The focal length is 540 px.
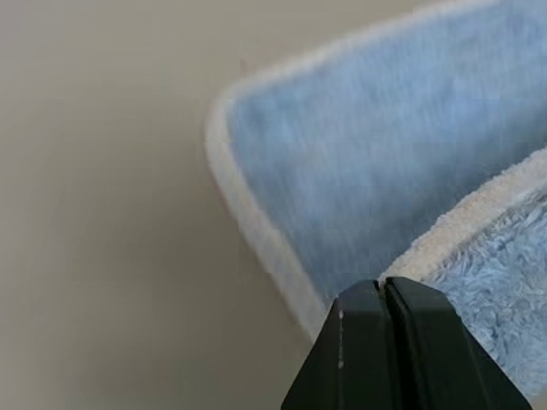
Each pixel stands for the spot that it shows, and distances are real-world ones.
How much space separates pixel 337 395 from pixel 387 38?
163mm

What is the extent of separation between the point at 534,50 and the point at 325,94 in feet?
0.273

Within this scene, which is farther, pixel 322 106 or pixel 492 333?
pixel 322 106

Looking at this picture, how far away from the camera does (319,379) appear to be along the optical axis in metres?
0.065

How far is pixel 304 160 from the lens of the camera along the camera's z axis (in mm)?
171

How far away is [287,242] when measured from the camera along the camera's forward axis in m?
0.157

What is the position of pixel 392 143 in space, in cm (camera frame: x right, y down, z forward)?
(3.9, -2.0, 17.5)

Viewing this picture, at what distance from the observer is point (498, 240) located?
0.342 ft

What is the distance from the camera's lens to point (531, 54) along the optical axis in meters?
0.194

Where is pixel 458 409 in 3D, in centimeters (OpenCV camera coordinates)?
(2.1, 2.3, 5.8)

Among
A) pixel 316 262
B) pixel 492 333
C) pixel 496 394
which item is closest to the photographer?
pixel 496 394

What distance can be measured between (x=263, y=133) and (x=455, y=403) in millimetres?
127

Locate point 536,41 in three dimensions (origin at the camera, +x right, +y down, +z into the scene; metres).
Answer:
(0.099, -0.062, 0.198)

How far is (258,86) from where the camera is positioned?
18.5 cm

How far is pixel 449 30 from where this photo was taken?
7.86 inches

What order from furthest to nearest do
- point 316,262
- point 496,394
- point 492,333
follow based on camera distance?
point 316,262 → point 492,333 → point 496,394

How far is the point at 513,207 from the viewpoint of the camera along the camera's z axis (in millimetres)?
107

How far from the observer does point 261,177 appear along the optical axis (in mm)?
168

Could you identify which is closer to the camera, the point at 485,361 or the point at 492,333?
the point at 485,361

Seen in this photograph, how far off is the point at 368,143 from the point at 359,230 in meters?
0.033

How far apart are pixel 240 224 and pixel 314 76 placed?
6.1 centimetres

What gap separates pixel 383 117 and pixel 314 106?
2.3 centimetres
